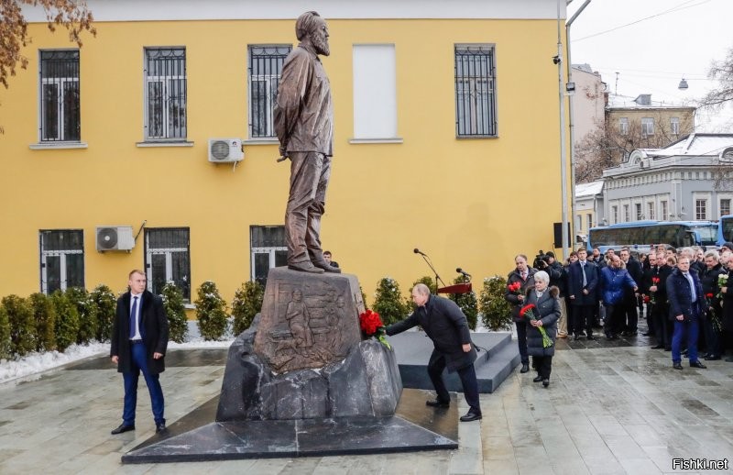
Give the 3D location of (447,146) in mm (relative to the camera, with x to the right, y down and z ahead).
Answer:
(1942, -2183, 17766)

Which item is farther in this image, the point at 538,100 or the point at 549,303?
the point at 538,100

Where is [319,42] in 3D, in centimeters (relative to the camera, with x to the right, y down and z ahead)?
(-51, -210, 799)

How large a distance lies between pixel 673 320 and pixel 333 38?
1036 cm

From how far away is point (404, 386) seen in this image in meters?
9.80

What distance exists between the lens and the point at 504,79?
17844mm

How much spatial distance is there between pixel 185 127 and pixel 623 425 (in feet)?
42.6

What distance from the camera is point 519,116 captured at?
17844 millimetres

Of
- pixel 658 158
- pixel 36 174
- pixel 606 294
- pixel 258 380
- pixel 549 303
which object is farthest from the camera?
pixel 658 158

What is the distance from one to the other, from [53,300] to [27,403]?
15.0 ft

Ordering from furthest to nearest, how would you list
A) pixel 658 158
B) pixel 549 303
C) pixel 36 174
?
pixel 658 158
pixel 36 174
pixel 549 303

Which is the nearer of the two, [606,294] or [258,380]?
[258,380]

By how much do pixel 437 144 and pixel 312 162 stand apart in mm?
10198

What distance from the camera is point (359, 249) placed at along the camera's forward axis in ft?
57.9

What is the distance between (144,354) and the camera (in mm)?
7688

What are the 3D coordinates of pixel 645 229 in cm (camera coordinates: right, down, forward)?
(1343, -37, 3572)

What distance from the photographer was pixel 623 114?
224 feet

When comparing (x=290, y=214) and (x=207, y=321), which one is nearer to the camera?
(x=290, y=214)

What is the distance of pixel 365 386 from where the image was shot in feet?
24.1

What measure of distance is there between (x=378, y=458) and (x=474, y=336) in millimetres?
6215

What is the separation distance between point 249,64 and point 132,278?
10832mm

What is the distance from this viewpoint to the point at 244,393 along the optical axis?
7.43 m

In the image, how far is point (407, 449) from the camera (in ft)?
22.1
